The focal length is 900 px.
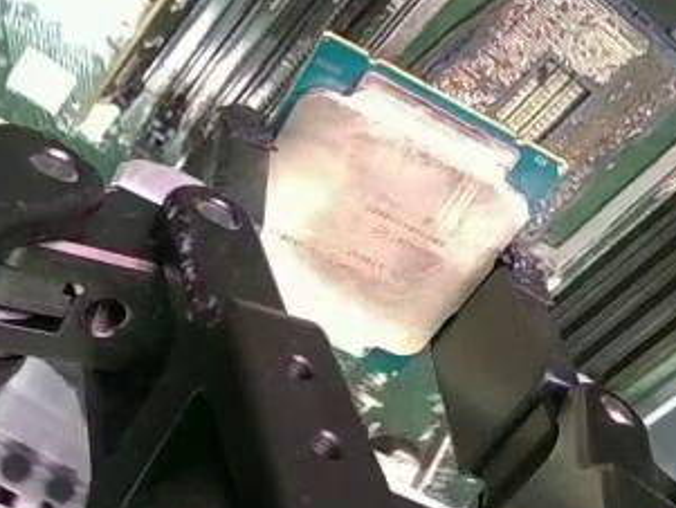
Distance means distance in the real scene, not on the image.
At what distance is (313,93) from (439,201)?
0.098 feet

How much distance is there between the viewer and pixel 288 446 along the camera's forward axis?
2.95 inches

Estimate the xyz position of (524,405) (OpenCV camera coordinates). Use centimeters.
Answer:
(2.7, 2.2, 12.8)

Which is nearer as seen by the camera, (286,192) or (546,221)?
(286,192)

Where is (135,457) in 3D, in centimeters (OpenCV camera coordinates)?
(-2.2, 2.2, 9.6)

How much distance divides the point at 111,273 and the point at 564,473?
5.9cm

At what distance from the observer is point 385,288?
15.4cm

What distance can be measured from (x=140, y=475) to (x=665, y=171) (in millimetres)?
167

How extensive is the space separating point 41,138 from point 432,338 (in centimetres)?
8.0

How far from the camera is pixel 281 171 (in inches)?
5.56

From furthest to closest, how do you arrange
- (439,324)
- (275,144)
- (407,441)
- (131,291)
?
1. (407,441)
2. (439,324)
3. (275,144)
4. (131,291)

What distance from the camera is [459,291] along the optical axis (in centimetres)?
15.4

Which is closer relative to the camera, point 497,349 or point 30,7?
point 497,349

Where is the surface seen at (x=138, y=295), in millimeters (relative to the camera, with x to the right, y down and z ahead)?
(-23, 5, 104)

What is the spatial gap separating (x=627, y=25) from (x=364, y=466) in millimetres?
150

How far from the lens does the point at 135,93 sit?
20.2cm

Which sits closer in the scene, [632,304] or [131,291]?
[131,291]

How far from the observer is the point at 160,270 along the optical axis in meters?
0.106

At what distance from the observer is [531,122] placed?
0.207 metres

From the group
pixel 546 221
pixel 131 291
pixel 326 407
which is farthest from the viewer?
pixel 546 221

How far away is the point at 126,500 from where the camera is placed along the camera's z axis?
0.093 meters

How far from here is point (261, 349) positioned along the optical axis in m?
0.085

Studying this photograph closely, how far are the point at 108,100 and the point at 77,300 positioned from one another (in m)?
0.095
